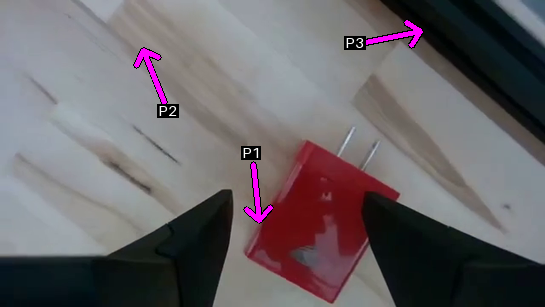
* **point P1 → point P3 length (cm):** 12.9
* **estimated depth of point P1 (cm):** 14.5
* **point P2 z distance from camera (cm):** 14.2
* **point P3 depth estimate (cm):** 14.1
